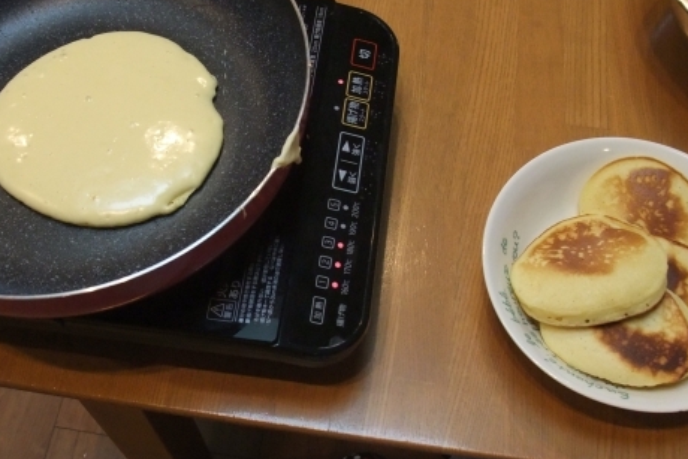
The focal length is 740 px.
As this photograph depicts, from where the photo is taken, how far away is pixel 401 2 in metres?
0.76

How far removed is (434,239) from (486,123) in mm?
135

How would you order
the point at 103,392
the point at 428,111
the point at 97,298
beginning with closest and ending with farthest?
the point at 97,298, the point at 103,392, the point at 428,111

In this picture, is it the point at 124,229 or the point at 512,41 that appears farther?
the point at 512,41

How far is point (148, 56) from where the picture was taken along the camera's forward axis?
648 millimetres

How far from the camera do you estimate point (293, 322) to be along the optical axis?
529 mm

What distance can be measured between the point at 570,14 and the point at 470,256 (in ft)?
0.99

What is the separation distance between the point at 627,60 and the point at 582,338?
31 cm

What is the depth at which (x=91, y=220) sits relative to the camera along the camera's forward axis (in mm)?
577

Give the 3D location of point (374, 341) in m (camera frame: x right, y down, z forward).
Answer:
(0.02, 0.09, 0.57)

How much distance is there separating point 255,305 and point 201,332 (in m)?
0.04

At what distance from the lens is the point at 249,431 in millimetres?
1281

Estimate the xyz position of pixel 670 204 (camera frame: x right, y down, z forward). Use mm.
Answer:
(257, -20, 597)

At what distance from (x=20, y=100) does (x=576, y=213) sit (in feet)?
1.59

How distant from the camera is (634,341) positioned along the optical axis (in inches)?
21.2

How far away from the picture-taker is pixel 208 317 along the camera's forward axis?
531mm

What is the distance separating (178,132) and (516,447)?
362 mm

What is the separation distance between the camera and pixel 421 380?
1.84 ft

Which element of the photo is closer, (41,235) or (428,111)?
(41,235)

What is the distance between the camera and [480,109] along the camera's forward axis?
0.69 m

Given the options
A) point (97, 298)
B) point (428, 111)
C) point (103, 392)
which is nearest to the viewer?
point (97, 298)

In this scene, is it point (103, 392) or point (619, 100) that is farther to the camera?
point (619, 100)

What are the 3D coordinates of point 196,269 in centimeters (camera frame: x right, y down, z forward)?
(-10, 3, 49)
